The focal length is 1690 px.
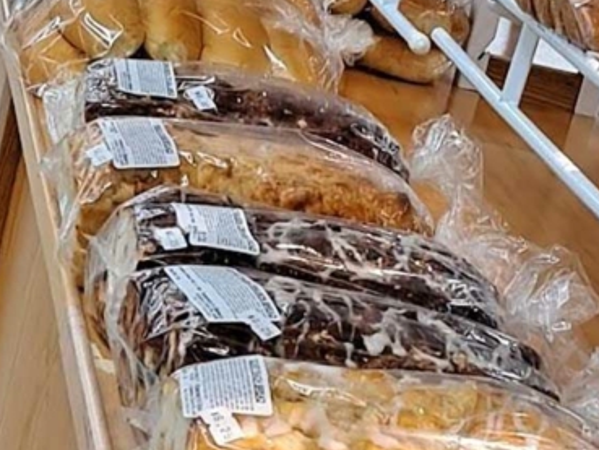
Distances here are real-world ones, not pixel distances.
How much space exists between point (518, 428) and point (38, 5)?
98 centimetres

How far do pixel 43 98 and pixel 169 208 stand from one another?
50cm

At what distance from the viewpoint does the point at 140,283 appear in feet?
3.75

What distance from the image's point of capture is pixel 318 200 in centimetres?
136

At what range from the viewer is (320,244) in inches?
48.5

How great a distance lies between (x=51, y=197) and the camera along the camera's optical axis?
1514mm

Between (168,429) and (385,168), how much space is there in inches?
21.6

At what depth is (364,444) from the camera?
980mm

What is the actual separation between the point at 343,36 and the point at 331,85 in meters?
0.35

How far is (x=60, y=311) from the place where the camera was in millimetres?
1333

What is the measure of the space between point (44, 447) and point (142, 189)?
0.90 ft

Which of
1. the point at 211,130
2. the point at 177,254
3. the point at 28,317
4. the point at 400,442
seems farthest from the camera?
the point at 28,317

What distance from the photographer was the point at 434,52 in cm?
224

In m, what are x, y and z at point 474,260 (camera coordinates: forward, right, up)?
(1.46, 0.15, -0.03)

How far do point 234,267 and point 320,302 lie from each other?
0.08 metres

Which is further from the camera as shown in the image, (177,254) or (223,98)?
(223,98)

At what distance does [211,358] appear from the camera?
106cm

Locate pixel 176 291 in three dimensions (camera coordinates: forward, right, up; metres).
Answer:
(1.11, -0.08, -0.04)

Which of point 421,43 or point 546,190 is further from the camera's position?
point 546,190

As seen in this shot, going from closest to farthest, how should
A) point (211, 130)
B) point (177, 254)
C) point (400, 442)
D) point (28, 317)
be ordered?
1. point (400, 442)
2. point (177, 254)
3. point (211, 130)
4. point (28, 317)

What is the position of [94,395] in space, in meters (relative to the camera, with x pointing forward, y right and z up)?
(1.19, -0.14, -0.12)

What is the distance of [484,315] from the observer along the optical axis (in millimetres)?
1236

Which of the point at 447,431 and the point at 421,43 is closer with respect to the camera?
the point at 447,431
